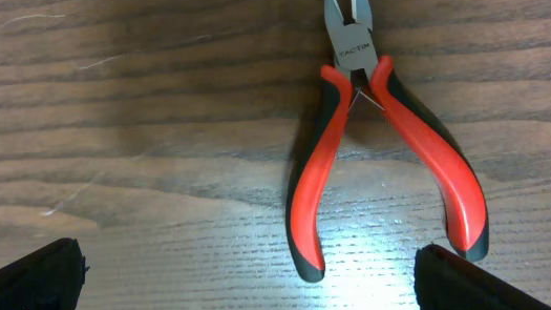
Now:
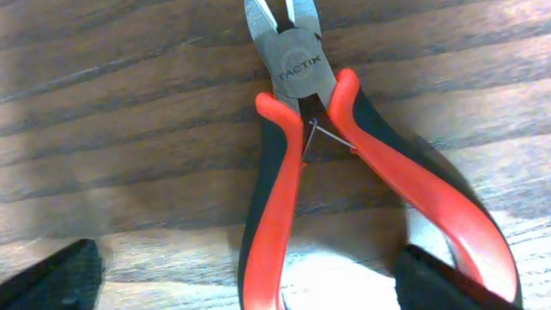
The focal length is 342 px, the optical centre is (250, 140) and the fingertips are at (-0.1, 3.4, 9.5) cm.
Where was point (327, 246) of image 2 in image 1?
[353, 185]
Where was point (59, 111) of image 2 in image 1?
[177, 63]
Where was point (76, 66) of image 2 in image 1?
[195, 33]
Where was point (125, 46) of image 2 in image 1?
[233, 23]
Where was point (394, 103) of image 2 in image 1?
[415, 85]
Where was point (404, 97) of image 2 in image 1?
[422, 81]
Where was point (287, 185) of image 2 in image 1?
[334, 130]
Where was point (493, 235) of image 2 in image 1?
[475, 191]
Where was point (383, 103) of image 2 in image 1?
[408, 83]
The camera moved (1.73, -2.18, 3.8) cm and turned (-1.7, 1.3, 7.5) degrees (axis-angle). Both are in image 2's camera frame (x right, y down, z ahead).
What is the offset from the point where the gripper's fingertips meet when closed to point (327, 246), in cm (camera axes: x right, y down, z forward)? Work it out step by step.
In image 1: (353, 185)
Lens distortion: small
With the camera's turn undone = (353, 185) rotated by (1.7, -1.3, -7.5) degrees = (349, 161)
Parallax in y = 161 − 246 = -85 px
Pixels from centre = 161 − 140 = 21 px
Depth = (focal length × move down − pixels from centre × move ahead) / parallax = (342 × (-2.18) − 21 × 3.8) / (-85) = (-745.56 − 79.8) / (-85) = -825.36 / (-85) = 9.7 cm
Right of the camera = (x − centre x) × depth / focal length = (327 − 250) × 9.7 / 342 = 2.2 cm
Down from the camera = (y − centre y) × depth / focal length = (246 − 140) × 9.7 / 342 = 3.0 cm
From the fingertips = (right, down, depth) − fingertips = (2.2, 3.0, 9.7) − (-0.1, 3.4, 9.5) = (2.3, -0.4, 0.2) cm
Would closing now pinch that exact spot? maybe
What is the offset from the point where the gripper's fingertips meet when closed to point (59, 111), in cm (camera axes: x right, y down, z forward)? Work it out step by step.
In image 1: (177, 63)
Lens distortion: small
With the camera's turn undone = (177, 63) rotated by (1.7, -1.3, -7.5) degrees = (158, 63)
Parallax in x = 158 − 59 = 99 px
Pixels from centre = 158 − 250 = -92 px
Depth = (focal length × move right − pixels from centre × move ahead) / parallax = (342 × 1.73 − (-92) × 3.8) / 99 = (591.66 − (-349.6)) / 99 = 941.26 / 99 = 9.5 cm
Right of the camera = (x − centre x) × depth / focal length = (59 − 250) × 9.5 / 342 = -5.3 cm
Down from the camera = (y − centre y) × depth / focal length = (111 − 140) × 9.5 / 342 = -0.8 cm
From the fingertips = (right, down, depth) − fingertips = (-5.3, -0.8, 9.5) − (-0.1, 3.4, 9.5) = (-5.2, -4.2, 0.0) cm
Would closing now pinch that exact spot? no
